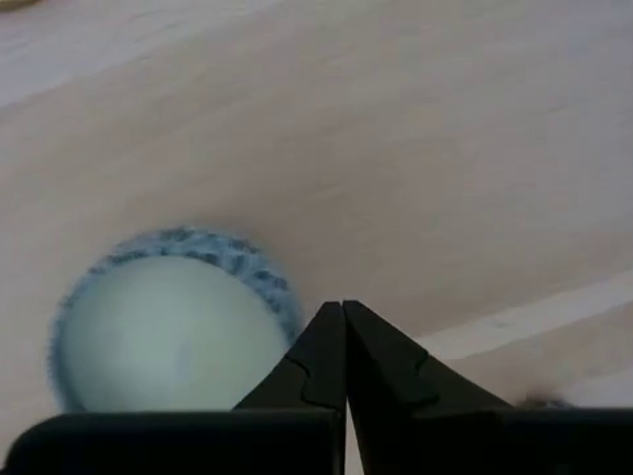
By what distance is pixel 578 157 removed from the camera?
274 millimetres

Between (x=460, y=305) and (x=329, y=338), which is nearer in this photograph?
(x=329, y=338)

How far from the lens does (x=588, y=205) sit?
0.28m

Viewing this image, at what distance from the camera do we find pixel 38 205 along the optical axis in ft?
0.40

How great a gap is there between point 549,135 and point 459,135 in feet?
0.18

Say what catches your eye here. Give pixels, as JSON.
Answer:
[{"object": "blue-patterned tin", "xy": [169, 335]}]

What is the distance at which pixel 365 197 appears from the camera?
10.75 inches

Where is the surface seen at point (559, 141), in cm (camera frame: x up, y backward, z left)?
(5.9, -27.2, -15.1)

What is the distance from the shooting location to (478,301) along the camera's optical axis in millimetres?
292

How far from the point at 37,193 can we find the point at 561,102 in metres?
0.28

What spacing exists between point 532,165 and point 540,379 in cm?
15.1

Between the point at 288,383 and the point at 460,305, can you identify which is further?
the point at 460,305

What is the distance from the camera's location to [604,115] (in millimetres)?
269

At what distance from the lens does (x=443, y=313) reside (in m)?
0.29

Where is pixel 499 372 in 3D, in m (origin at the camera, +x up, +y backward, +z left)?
(-0.095, -0.304, -0.128)

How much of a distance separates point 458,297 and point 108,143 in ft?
0.79

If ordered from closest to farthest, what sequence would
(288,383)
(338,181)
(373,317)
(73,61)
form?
(288,383), (373,317), (73,61), (338,181)

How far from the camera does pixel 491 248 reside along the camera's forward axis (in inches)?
11.20
